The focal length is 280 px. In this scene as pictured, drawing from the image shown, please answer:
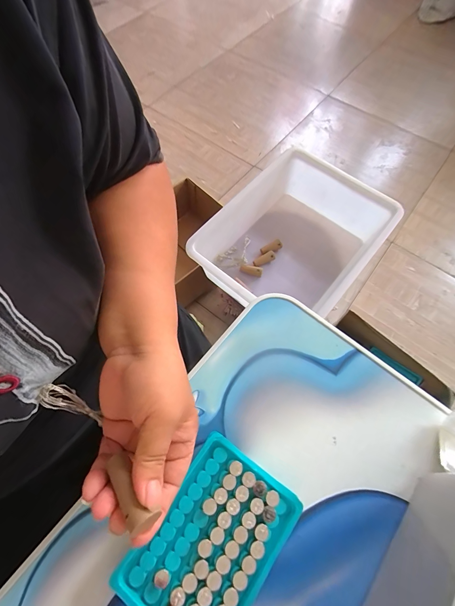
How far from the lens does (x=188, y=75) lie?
147.0cm

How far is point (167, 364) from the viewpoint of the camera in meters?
0.210

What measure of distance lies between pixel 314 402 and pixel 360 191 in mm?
510

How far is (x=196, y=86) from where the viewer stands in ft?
4.537

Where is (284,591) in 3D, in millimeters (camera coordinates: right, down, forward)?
(46, 234, 227)

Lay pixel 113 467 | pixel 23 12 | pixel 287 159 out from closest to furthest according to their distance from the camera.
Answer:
pixel 23 12 < pixel 113 467 < pixel 287 159

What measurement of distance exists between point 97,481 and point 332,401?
0.217m

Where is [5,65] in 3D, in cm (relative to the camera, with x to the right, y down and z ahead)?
(-10.1, -10.8, 12.7)

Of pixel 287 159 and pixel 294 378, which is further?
pixel 287 159

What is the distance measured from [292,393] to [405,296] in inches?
33.35

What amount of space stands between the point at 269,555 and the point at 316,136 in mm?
1408

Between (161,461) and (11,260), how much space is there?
0.157m

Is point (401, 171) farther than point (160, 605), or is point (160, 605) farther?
point (401, 171)

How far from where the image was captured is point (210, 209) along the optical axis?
87.1 centimetres

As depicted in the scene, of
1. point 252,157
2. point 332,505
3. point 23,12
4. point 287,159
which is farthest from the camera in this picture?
point 252,157

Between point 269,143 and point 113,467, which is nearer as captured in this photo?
point 113,467

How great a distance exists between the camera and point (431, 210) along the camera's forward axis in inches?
43.53

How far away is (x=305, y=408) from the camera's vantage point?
0.279m

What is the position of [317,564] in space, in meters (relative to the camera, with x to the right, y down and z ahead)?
(0.075, 0.219, 0.235)

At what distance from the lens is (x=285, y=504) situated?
0.236m

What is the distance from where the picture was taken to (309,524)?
24.5 cm

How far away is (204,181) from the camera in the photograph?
107.2 centimetres

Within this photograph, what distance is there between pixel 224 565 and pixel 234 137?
1.300m
